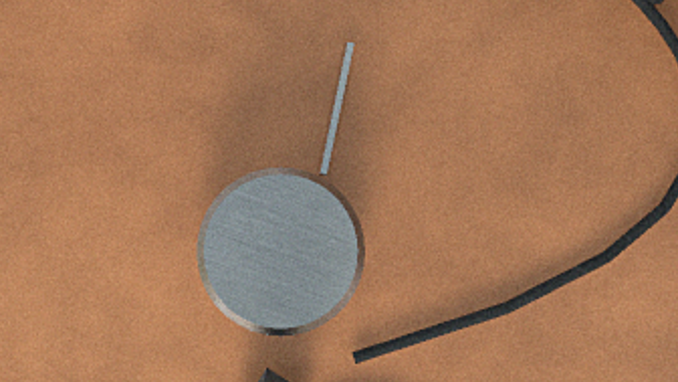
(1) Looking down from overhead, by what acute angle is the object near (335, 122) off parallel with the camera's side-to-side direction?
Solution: 78°
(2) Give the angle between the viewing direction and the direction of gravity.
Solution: 6°
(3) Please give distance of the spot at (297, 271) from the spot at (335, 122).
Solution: 0.087 metres
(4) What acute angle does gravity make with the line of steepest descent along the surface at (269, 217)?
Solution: 90°
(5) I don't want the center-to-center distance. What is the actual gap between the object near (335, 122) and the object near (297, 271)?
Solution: 0.004 metres
